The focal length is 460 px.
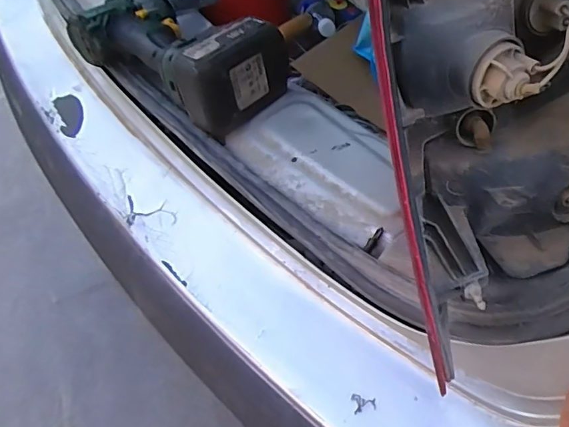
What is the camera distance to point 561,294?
0.890 ft

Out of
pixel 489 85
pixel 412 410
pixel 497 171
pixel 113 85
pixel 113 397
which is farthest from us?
pixel 113 397

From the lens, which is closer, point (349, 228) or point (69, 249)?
point (349, 228)

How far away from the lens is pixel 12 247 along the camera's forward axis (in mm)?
1219

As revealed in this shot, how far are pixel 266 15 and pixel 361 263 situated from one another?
66.1cm

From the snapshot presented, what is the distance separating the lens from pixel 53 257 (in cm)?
116.8

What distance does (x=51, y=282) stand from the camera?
113.5cm

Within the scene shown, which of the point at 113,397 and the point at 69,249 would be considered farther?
the point at 69,249

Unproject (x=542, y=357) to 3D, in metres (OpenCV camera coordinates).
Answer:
(0.192, 0.108, 0.325)

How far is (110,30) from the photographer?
1.752 ft

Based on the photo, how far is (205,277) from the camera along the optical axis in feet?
1.46

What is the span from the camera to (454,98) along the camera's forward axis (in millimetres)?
255

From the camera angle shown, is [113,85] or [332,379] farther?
[113,85]

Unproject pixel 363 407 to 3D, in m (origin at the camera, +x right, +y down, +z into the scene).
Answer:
(0.062, 0.147, 0.358)

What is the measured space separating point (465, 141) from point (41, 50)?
0.65 metres

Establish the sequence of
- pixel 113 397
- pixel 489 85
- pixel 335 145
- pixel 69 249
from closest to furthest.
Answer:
pixel 489 85 < pixel 335 145 < pixel 113 397 < pixel 69 249

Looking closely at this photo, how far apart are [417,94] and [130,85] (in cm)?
39.7

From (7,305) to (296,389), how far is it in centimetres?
91.0

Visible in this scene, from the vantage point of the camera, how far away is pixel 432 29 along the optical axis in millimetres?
232

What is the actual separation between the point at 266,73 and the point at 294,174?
0.365ft

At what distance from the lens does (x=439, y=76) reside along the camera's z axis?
0.25 m

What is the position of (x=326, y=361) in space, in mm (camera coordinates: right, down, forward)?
(36, 118, 380)

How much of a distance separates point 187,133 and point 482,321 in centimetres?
33.5
